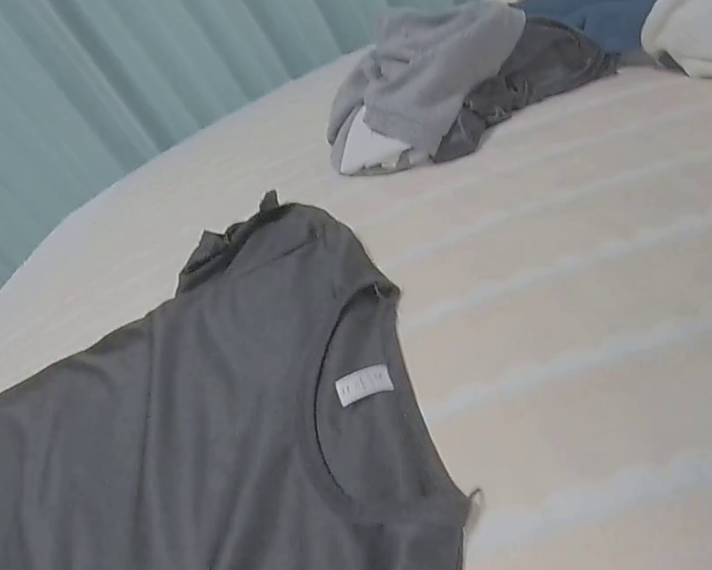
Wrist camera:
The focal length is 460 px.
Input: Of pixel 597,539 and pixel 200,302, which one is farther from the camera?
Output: pixel 200,302
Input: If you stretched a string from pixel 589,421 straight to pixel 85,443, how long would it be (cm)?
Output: 36.9 cm
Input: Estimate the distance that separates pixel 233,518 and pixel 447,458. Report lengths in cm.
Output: 11.6 cm
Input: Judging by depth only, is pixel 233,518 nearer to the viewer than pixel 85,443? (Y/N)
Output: Y
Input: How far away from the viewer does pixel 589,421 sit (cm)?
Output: 20.0 cm
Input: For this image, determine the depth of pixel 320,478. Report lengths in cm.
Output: 22.2 cm
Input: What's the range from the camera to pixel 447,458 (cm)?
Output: 21.4 cm
